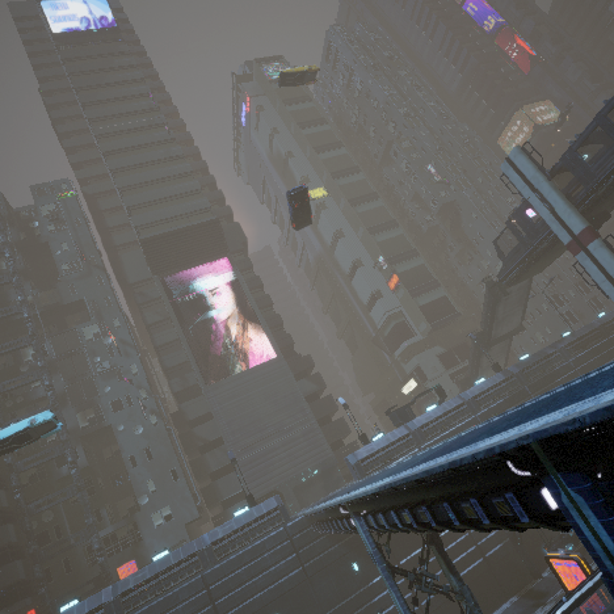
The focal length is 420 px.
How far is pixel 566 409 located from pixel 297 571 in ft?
90.5

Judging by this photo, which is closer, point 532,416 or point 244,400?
point 532,416

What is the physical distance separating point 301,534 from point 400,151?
210 ft

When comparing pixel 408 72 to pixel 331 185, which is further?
pixel 408 72

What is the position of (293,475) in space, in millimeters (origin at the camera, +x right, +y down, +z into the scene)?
(-1264, 16771, 40890)

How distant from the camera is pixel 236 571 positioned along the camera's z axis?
27202 mm

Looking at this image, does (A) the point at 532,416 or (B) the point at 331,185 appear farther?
(B) the point at 331,185

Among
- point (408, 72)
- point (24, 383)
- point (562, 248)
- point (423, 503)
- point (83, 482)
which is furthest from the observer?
point (408, 72)

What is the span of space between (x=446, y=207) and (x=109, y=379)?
56433 mm

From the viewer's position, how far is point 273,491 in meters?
40.1

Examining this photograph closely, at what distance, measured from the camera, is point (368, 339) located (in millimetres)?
69788

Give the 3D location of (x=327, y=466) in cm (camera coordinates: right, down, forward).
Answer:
(216, 1623, 4171)

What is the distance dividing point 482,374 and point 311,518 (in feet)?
93.6

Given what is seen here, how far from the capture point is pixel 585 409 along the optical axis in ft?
15.5

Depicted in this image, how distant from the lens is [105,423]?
42.5 meters

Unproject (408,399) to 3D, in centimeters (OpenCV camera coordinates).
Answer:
(1609, 1458, 6435)

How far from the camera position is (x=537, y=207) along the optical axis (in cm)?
3103

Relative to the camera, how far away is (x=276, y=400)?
1744 inches

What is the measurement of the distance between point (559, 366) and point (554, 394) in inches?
1342

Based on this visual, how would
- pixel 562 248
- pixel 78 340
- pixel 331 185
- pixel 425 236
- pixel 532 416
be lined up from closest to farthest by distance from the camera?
pixel 532 416 < pixel 562 248 < pixel 78 340 < pixel 331 185 < pixel 425 236

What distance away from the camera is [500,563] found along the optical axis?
29451 millimetres

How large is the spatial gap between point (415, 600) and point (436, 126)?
76.5 meters

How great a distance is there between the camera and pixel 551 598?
25371mm
